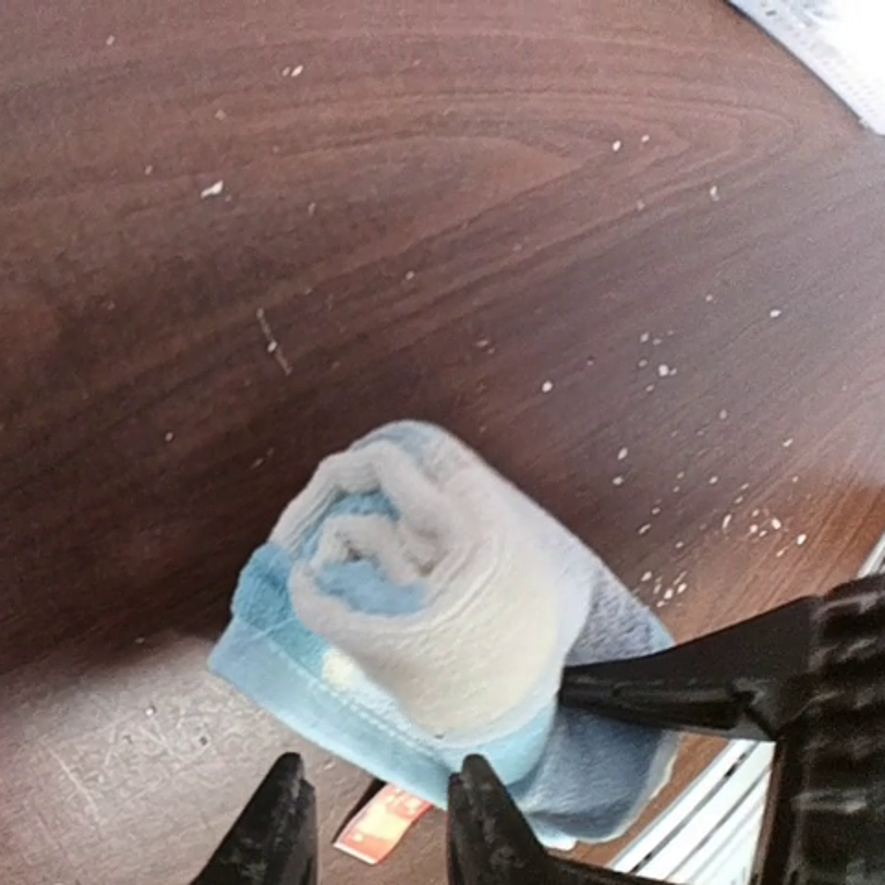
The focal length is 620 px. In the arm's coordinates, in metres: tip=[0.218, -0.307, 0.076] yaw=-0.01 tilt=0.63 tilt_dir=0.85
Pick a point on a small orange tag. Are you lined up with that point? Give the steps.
Small orange tag: at (369, 837)
Spot straight below the gripper: (296, 700)
Gap right in the picture ≈ 0.030 m
Gap up in the picture ≈ -0.060 m
Picture right, in the arm's axes = (cos(yaw), sin(yaw)) = (cos(-0.01), sin(-0.01)) = (1.000, -0.010)
Picture up, in the arm's axes = (-sin(yaw), cos(yaw)) = (0.010, 1.000)
Move = gap right × picture right + gap up × picture up = 0.030 × (1.000, -0.010) + (-0.060) × (0.010, 1.000) = (0.029, -0.060) m
Target = tip + move = (0.218, -0.307) + (0.029, -0.060) = (0.247, -0.367) m
Length of the move = √(0.029² + (-0.060)²) = 0.067 m
Lined up (within 0.02 m)? 0.067 ≥ 0.02, so no
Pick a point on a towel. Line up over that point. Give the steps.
Towel: at (415, 607)
Spot straight below the gripper: (296, 700)
Gap right in the picture ≈ 0.011 m
Gap up in the picture ≈ 0.028 m
Picture right, in the arm's axes = (cos(yaw), sin(yaw)) = (cos(-0.01), sin(-0.01)) = (1.000, -0.010)
Picture up, in the arm's axes = (-sin(yaw), cos(yaw)) = (0.010, 1.000)
Move = gap right × picture right + gap up × picture up = 0.011 × (1.000, -0.010) + 0.028 × (0.010, 1.000) = (0.011, 0.028) m
Target = tip + move = (0.218, -0.307) + (0.011, 0.028) = (0.229, -0.279) m
Length of the move = √(0.011² + 0.028²) = 0.030 m
Lined up to begin with (within 0.02 m)? 0.030 ≥ 0.02, so no
